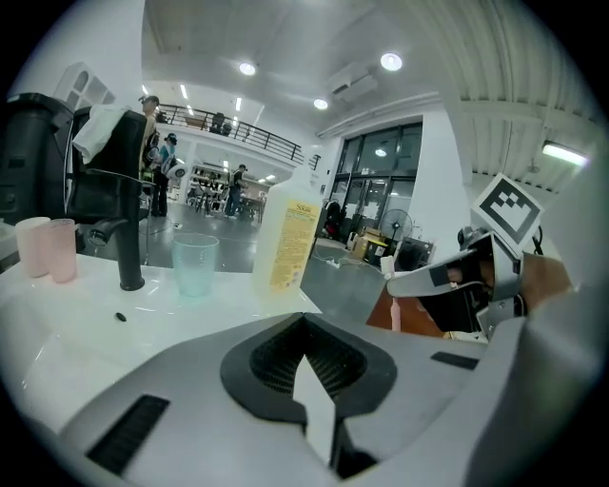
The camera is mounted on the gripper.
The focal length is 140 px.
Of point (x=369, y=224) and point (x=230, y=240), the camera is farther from point (x=369, y=224).
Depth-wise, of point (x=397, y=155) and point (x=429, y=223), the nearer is point (x=429, y=223).
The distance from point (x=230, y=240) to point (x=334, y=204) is 4.1 m.
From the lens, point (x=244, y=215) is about 4.2 m away.
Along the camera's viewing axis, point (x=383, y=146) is 4.0 m out.
